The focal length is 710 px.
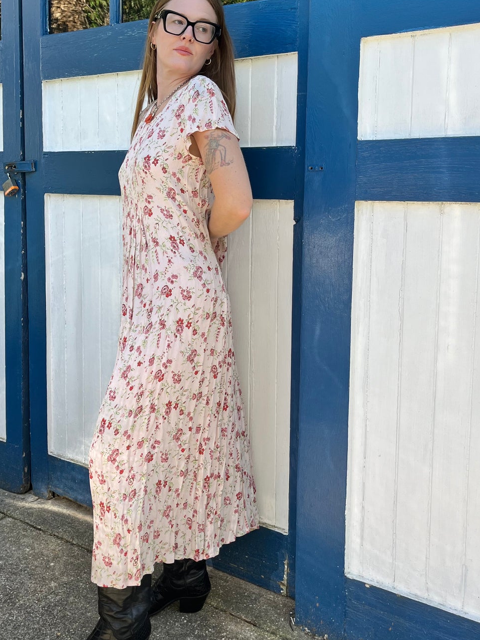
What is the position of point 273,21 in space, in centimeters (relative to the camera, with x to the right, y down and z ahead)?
(10, -92, 211)

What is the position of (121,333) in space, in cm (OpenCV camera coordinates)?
(-35, 4, 213)

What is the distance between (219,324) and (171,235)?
290mm

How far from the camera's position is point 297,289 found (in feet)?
7.20

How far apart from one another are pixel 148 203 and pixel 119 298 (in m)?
0.76

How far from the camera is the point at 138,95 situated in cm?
233

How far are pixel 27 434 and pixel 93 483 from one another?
129 cm

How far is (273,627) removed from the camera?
7.44ft

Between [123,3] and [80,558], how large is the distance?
2.04 metres

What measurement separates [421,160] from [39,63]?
5.65 feet

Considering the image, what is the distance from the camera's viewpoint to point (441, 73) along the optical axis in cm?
179

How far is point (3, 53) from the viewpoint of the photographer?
2.89 metres

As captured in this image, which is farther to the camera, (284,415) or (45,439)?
(45,439)

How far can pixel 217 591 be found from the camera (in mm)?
2461

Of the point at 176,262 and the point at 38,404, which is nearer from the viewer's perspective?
the point at 176,262

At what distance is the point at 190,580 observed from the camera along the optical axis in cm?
231

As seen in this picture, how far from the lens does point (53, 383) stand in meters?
2.99

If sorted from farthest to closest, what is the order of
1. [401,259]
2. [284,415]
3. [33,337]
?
1. [33,337]
2. [284,415]
3. [401,259]

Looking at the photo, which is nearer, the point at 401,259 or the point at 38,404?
the point at 401,259

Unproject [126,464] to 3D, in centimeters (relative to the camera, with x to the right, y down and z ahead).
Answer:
(-31, 38, 194)

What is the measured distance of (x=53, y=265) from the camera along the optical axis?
114 inches

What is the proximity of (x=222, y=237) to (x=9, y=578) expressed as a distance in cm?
140

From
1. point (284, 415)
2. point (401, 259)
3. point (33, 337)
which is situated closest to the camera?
point (401, 259)
